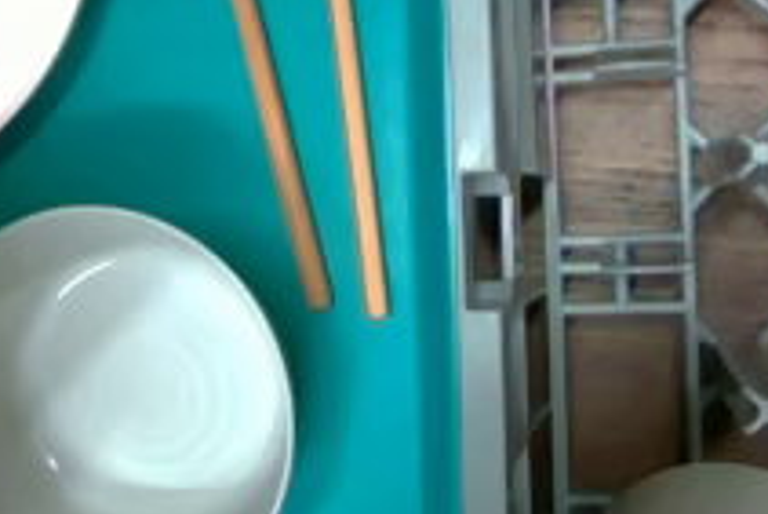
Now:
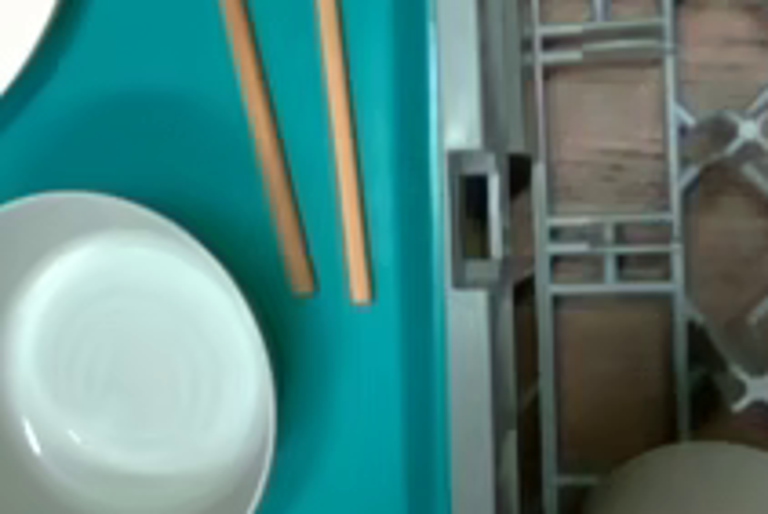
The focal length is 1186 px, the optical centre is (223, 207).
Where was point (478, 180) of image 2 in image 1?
[491, 200]
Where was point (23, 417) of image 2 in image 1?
[40, 431]
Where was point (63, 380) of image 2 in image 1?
[81, 395]
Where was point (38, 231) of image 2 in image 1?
[57, 245]
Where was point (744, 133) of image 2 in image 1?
[757, 155]
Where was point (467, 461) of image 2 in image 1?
[480, 481]
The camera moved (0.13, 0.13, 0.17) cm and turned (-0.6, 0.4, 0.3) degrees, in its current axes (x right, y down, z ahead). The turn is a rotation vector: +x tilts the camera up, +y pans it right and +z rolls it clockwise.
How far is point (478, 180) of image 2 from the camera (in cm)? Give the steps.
In image 1: (491, 200)
Lens distortion: small
Without the rotation = (491, 200) rotated by (0.6, -0.4, -0.3) degrees = (482, 186)
Disparity in y = 186 - 180 = 6 px, too small to triangulate
Depth by eye ≈ 25.0 cm
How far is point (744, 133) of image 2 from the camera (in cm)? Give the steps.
In image 1: (757, 155)
Lens distortion: small
Without the rotation = (757, 155) rotated by (0.6, -0.4, -0.3) degrees = (747, 140)
Disparity in y = 140 - 133 = 7 px, too small to triangulate
Depth by eye ≈ 30.7 cm
